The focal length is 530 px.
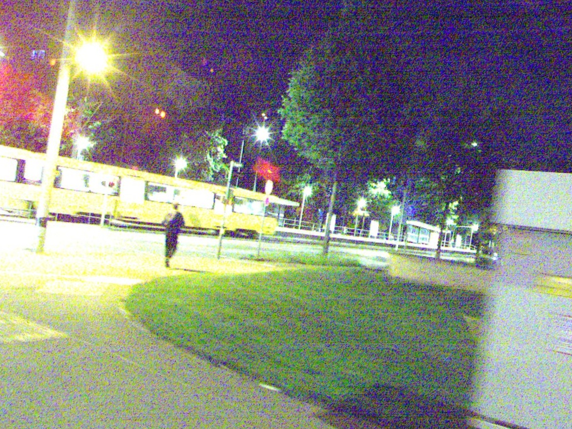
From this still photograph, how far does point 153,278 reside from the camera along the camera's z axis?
11.7 meters

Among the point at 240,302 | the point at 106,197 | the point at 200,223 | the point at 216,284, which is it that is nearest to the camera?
the point at 240,302

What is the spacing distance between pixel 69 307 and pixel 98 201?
25.8m

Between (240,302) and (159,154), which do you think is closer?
(240,302)

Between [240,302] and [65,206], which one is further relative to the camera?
[65,206]

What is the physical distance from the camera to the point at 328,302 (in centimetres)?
732

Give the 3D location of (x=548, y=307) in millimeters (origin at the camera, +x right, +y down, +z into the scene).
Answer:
(1513, 509, 2879)

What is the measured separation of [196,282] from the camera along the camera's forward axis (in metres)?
10.2

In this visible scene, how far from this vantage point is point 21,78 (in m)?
53.7

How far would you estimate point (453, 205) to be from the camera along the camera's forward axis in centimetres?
3724

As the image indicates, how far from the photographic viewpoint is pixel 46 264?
12440mm

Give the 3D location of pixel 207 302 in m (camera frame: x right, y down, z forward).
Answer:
(-1.13, 1.24, 7.82)

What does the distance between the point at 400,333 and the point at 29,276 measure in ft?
24.5

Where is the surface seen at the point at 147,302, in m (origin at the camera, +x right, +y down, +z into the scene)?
(-2.02, 1.25, 8.00)

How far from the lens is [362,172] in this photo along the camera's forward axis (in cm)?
2622

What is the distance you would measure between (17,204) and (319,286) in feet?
82.2

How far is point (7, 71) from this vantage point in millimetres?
52271

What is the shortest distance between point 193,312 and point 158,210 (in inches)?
1128

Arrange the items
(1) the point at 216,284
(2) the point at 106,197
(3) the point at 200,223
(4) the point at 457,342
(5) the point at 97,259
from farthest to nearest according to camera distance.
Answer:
(3) the point at 200,223
(2) the point at 106,197
(5) the point at 97,259
(1) the point at 216,284
(4) the point at 457,342

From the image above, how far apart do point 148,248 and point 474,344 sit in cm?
1903

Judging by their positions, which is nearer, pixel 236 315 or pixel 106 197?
pixel 236 315

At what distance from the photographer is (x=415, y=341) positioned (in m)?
5.81

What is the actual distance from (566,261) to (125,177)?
32344 millimetres
